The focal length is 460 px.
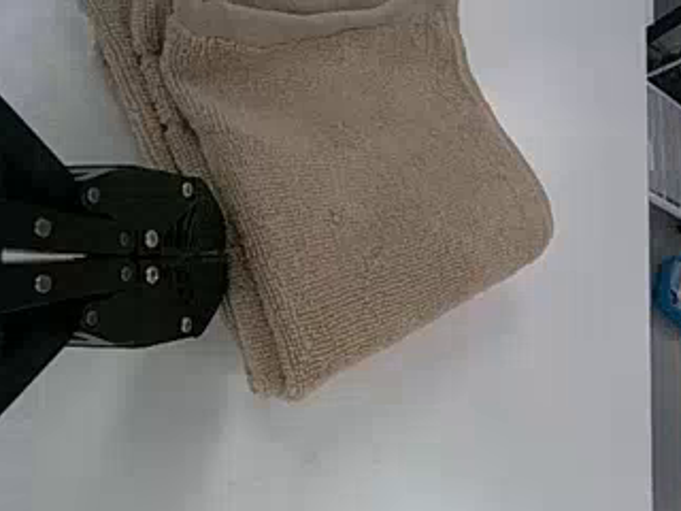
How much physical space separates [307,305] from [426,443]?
11.7 cm

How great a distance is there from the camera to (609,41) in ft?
1.364

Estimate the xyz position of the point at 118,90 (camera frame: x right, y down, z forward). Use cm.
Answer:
(-10.2, -7.6, 22.3)

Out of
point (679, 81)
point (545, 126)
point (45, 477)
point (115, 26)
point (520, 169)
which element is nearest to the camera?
point (45, 477)

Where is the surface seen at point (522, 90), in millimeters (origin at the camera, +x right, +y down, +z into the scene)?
(144, -131, 352)

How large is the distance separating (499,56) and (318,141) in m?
0.199

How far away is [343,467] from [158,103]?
197mm

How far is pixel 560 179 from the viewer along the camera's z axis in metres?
0.348

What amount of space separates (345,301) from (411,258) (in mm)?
43

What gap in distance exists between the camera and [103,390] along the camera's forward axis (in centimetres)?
20.2

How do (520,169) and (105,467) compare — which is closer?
(105,467)

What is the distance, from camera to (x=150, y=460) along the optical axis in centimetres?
20.3

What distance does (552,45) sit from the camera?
37.8cm

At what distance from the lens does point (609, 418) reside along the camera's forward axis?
315 millimetres

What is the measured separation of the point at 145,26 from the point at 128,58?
0.017m

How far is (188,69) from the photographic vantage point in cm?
22.3

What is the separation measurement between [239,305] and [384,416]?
10.4 centimetres

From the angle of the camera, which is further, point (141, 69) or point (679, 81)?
point (679, 81)

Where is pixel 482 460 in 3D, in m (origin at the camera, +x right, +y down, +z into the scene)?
(0.084, 0.123, 0.268)

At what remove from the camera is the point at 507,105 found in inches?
13.44

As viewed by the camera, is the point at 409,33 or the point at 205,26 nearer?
the point at 205,26

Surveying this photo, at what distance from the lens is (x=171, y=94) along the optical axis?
21.9 centimetres

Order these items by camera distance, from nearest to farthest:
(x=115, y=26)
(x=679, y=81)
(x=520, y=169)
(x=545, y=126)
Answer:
1. (x=115, y=26)
2. (x=520, y=169)
3. (x=545, y=126)
4. (x=679, y=81)
